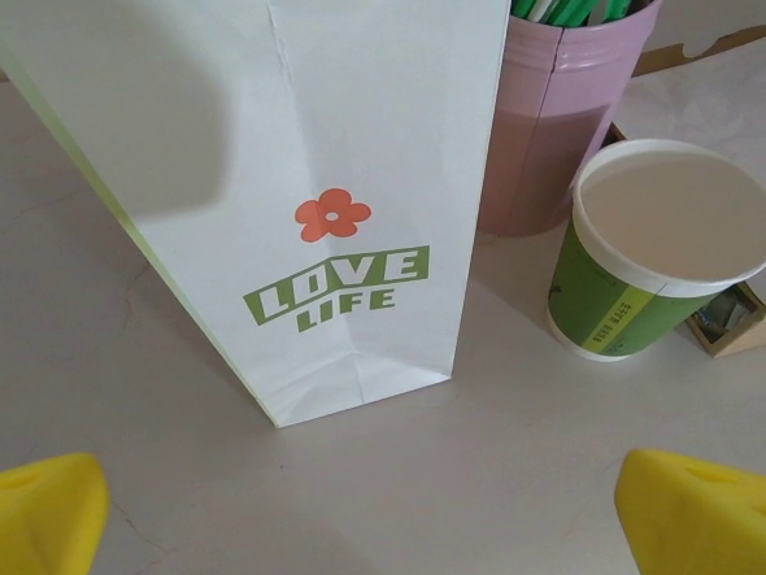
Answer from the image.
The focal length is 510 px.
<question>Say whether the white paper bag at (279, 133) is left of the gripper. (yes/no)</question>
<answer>Yes</answer>
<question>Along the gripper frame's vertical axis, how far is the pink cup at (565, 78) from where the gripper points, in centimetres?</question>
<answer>Move the gripper 5.7cm up.</answer>
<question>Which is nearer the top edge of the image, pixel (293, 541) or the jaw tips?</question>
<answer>The jaw tips are closer to the top edge than pixel (293, 541).</answer>
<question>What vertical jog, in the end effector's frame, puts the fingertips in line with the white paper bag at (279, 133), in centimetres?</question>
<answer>Go 5.0cm up.</answer>
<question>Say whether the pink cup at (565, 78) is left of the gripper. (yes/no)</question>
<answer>No</answer>
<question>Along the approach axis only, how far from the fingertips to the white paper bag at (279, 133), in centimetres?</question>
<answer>7.3cm or so.</answer>
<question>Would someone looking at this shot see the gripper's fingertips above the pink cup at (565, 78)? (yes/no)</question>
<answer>No.</answer>
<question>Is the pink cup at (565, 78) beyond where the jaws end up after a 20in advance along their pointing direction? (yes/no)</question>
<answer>No</answer>
